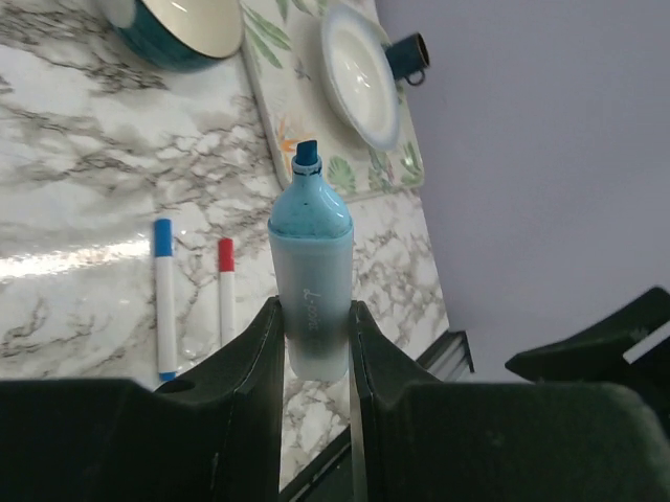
which is nearer, the point at (280,117) or the point at (27,87) -> the point at (27,87)
which is nearer, the point at (595,87) or the point at (151,153) -> the point at (151,153)
does the camera sit more than 60 centimetres from the point at (162,51)
(yes/no) -> no
